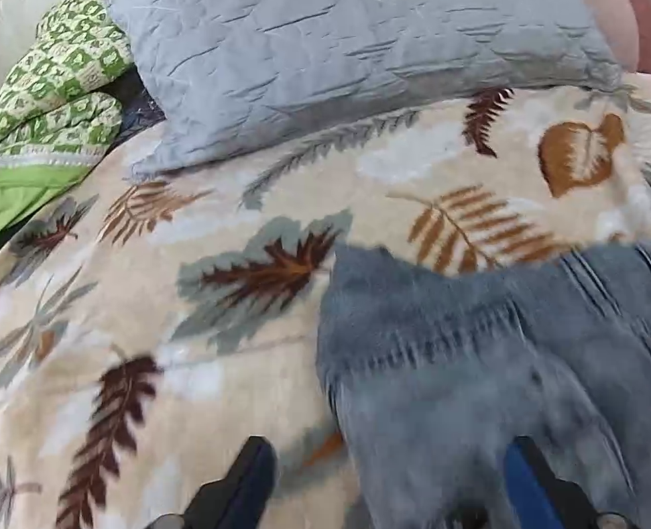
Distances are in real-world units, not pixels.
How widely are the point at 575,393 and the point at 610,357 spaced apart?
2.6 cm

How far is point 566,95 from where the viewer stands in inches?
17.66

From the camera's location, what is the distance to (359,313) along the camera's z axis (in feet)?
0.65

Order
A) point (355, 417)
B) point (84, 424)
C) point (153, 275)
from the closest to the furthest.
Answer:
point (355, 417) → point (84, 424) → point (153, 275)

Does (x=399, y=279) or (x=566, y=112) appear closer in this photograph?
(x=399, y=279)

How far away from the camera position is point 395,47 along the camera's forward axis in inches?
16.73

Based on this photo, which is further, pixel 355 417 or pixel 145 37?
pixel 145 37

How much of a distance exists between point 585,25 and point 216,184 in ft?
1.68

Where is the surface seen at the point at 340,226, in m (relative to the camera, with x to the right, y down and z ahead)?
(0.012, -0.031, 0.335)

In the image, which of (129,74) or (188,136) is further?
(129,74)

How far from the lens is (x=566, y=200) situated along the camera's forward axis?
0.31 meters

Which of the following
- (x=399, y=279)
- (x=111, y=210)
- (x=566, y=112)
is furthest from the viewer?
(x=111, y=210)

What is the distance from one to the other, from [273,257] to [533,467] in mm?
267

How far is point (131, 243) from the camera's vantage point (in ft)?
1.30

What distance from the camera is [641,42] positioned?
19.75 inches

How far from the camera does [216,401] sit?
23.7 centimetres

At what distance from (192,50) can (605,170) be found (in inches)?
18.83

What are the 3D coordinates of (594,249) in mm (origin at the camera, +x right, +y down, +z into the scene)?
(138, -13, 181)

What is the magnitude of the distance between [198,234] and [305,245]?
0.12 meters

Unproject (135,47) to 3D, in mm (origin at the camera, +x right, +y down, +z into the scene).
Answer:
(-277, -316, 484)

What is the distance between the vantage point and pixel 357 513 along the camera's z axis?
171 mm

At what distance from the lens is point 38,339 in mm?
330

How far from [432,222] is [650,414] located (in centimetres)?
22.3
